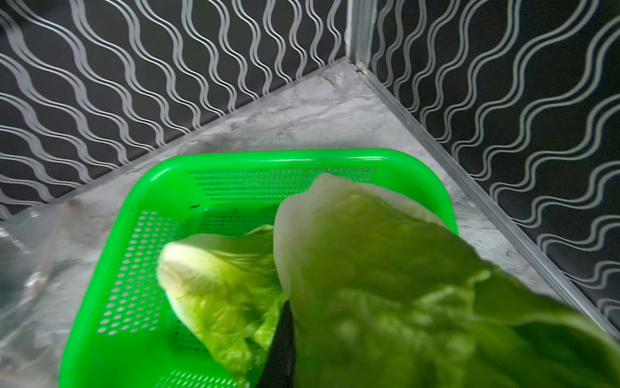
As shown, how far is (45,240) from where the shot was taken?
1.268 ft

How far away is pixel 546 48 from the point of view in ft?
0.651

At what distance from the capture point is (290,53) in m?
0.479

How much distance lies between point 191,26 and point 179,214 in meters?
0.296

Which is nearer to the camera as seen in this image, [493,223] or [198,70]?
[493,223]

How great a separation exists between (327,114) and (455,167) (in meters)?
0.240

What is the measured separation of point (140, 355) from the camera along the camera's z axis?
25.1 centimetres

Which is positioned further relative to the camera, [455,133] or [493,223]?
[455,133]

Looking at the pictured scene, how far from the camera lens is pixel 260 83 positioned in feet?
1.610

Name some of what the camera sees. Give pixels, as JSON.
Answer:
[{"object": "chinese cabbage", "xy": [385, 285]}]

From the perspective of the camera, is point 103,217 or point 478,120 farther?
point 103,217

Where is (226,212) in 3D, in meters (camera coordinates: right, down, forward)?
(-0.123, 0.034, 0.360)

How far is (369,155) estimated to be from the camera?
27.2cm

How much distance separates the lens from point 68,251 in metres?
0.371

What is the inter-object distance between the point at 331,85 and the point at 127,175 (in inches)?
17.83

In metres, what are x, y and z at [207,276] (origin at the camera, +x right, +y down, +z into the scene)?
(-0.108, 0.093, 0.251)

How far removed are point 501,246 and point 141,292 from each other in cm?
47.6

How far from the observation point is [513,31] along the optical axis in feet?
0.708
